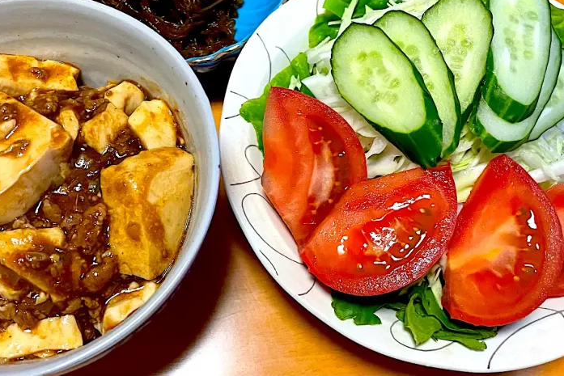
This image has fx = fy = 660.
What's the z-distance of the cucumber slice @ (517, 44) from the camera?
=> around 27.5 centimetres
Check the length of the red tomato wedge @ (502, 249).
=> around 6.1 centimetres
What distance is the red tomato wedge @ (502, 249) from the camera at?
=> around 24.7 centimetres
Would the red tomato wedge @ (502, 249) make it through a 2 centimetres-wide passage? Yes or no?
=> no
